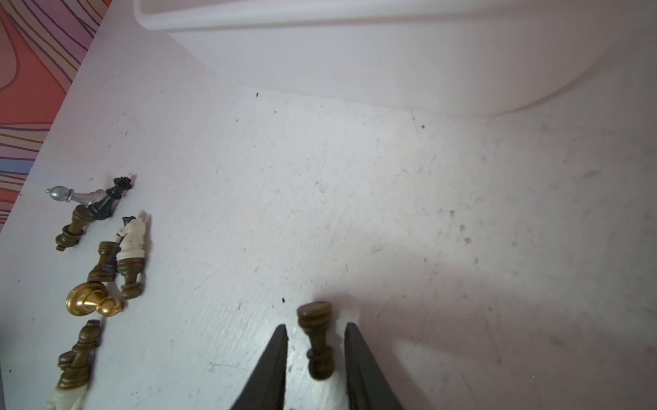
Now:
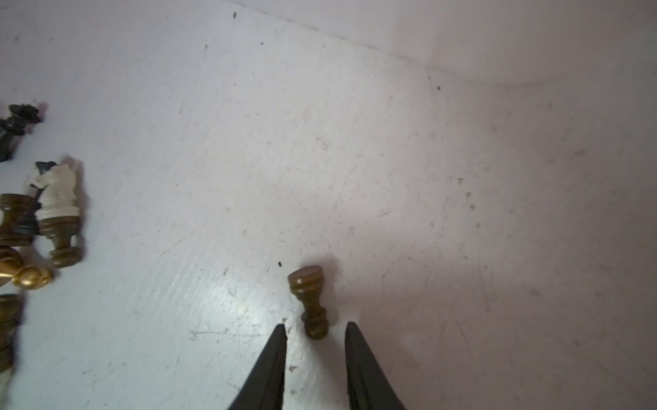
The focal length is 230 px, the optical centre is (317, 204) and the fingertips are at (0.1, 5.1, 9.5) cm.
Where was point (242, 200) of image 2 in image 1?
[255, 240]
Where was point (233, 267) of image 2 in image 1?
[246, 302]
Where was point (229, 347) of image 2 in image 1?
[238, 381]
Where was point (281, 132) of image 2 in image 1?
[287, 180]
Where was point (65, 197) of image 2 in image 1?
[137, 242]
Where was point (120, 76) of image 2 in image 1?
[181, 150]
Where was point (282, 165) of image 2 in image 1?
[287, 208]
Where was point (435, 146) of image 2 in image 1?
[423, 181]
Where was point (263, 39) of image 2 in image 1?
[276, 108]
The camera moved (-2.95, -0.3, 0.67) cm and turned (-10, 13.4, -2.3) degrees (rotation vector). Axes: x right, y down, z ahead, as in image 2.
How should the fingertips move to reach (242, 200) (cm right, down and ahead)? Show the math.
In image 1: (255, 240)
Lens distortion: small
Without the rotation = (255, 240) rotated by (10, -13.4, 2.3) degrees = (193, 197)
Parallax in x = 193 − 242 = -49 px
Pixels from centre = 193 − 317 = -124 px
Depth = (focal length × move right − pixels from centre × move ahead) ÷ parallax = (230 × (-2.95) − (-124) × 0.67) ÷ (-49) = (-678.5 − (-83.08)) ÷ (-49) = -595.42 ÷ (-49) = 12.2 cm
Right of the camera = (x − centre x) × depth ÷ focal length = (242 − 317) × 12.2 ÷ 230 = -4.0 cm
Down from the camera = (y − centre y) × depth ÷ focal length = (200 − 204) × 12.2 ÷ 230 = -0.2 cm
From the fingertips = (right, down, depth) − fingertips = (-4.0, -0.2, 12.2) − (0.1, 5.1, 9.5) = (-4.1, -5.3, 2.7) cm
Would closing now pinch that exact spot? no
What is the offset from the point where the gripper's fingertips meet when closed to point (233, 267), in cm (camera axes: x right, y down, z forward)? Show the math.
In image 1: (246, 302)
Lens distortion: small
Without the rotation = (246, 302) rotated by (10, -13.4, 2.3) degrees = (184, 261)
Parallax in x = 184 − 233 = -49 px
Pixels from centre = 184 − 317 = -133 px
Depth = (focal length × move right − pixels from centre × move ahead) ÷ parallax = (230 × (-2.95) − (-133) × 0.67) ÷ (-49) = (-678.5 − (-89.11)) ÷ (-49) = -589.39 ÷ (-49) = 12.0 cm
Right of the camera ≈ -4.3 cm
Down from the camera ≈ 3.1 cm
From the fingertips = (right, down, depth) − fingertips = (-4.3, 3.1, 12.0) − (0.1, 5.1, 9.5) = (-4.4, -2.0, 2.5) cm
Would closing now pinch that exact spot? no
